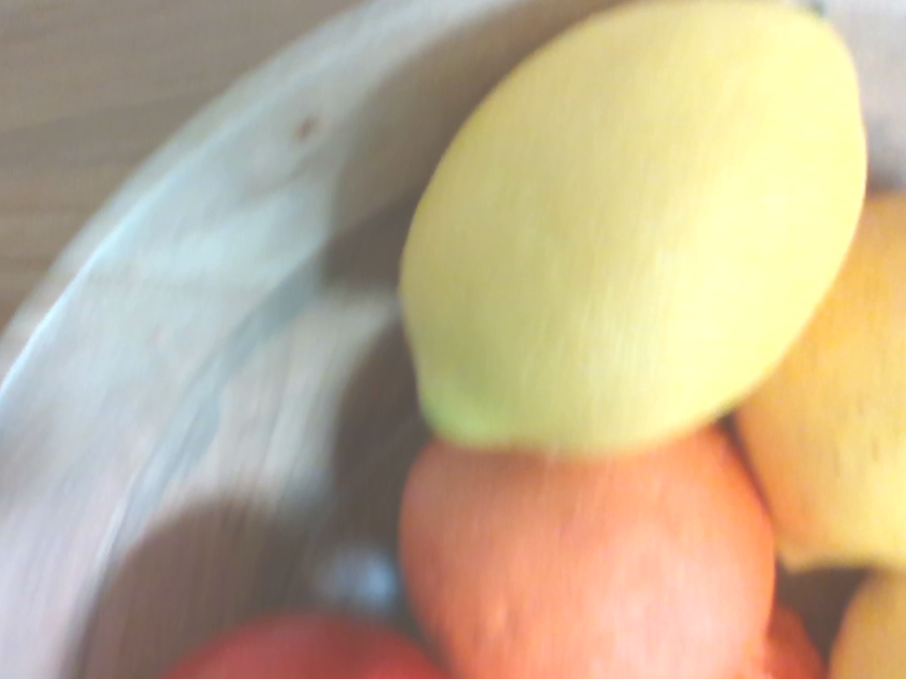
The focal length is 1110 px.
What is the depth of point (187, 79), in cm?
31.2
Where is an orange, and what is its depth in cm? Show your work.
Location: (590, 592)
Edge pixels: (409, 592), (775, 572)
Size in the image = √((775 - 409)² + (592 - 572)²) = 367 px
Actual size ≈ 6.9 cm
Depth = focal length × actual size / size in the image = 1110 × 6.9 / 367 = 20.9 cm
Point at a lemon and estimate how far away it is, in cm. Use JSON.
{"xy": [636, 220], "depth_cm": 16.9}
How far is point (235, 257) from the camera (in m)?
0.21
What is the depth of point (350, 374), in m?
0.25
